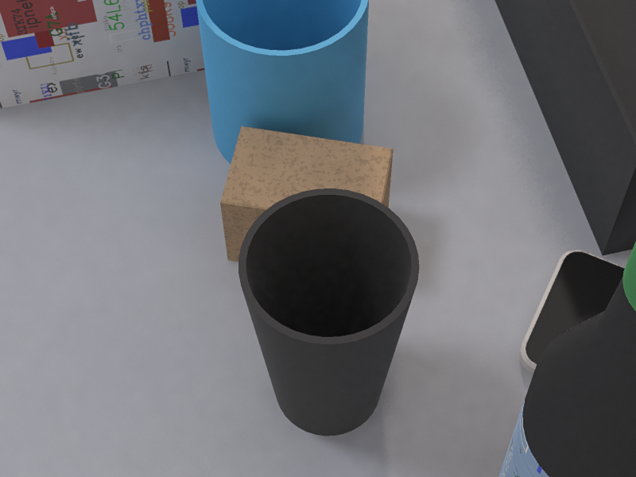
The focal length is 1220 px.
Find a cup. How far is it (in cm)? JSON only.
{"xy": [328, 292], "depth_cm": 54.3}
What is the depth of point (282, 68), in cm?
54.9
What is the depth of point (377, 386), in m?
0.523
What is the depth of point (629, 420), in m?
0.382
